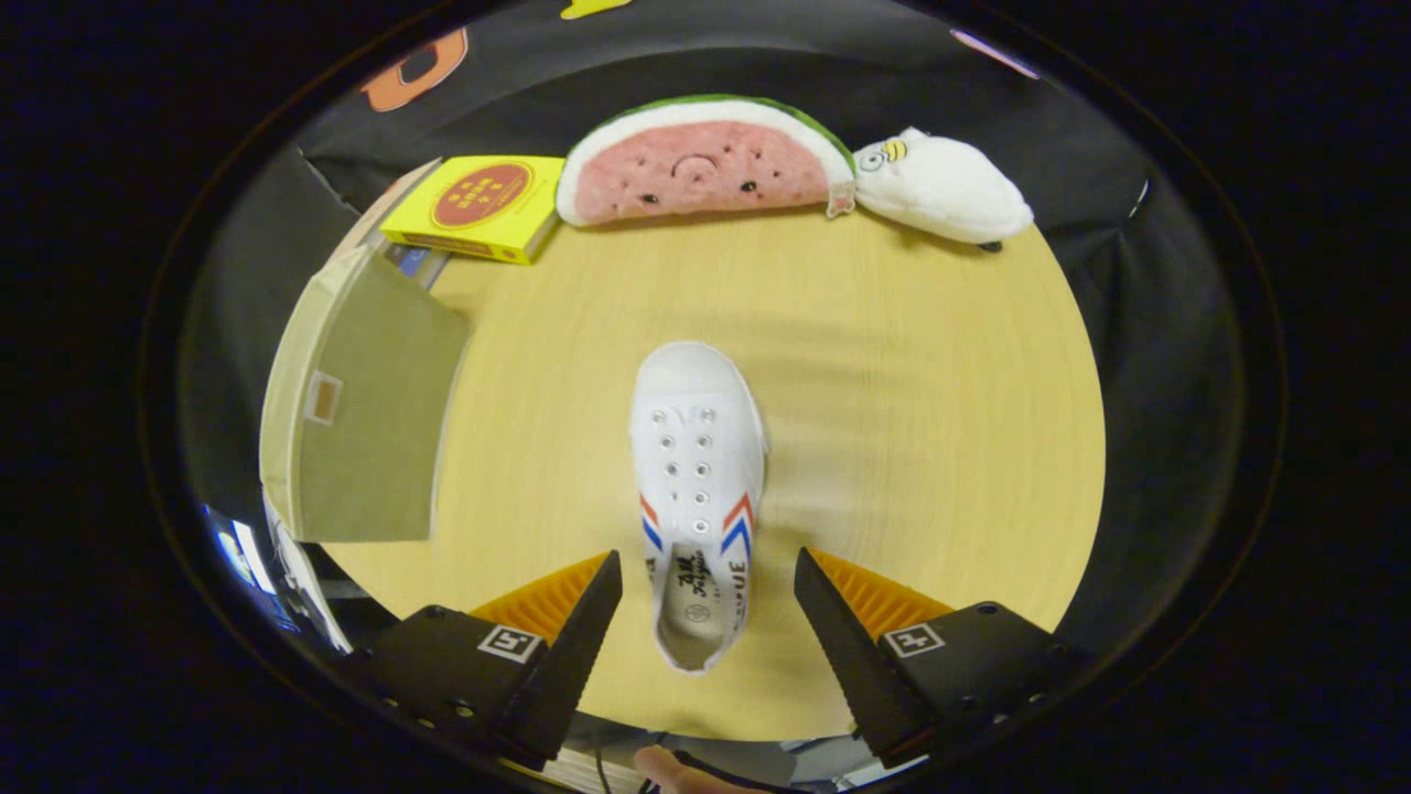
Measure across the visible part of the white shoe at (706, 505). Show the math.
Actual size ≈ 7.0 cm
Edge pixels: (641, 513), (760, 500)
Apparent size = √((760 − 641)² + (513 − 500)²) = 120 px
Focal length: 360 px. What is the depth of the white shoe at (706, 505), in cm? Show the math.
Distance from the camera = focal length × actual size ÷ apparent size = 360 × 7.0 ÷ 120 = 21.0 cm
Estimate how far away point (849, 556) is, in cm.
21.5
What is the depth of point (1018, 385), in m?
0.236
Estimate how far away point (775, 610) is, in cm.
20.8
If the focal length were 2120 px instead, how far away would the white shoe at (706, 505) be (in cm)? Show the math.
Distance from the camera = focal length × actual size ÷ apparent size = 2120 × 7.0 ÷ 120 = 123.7 cm
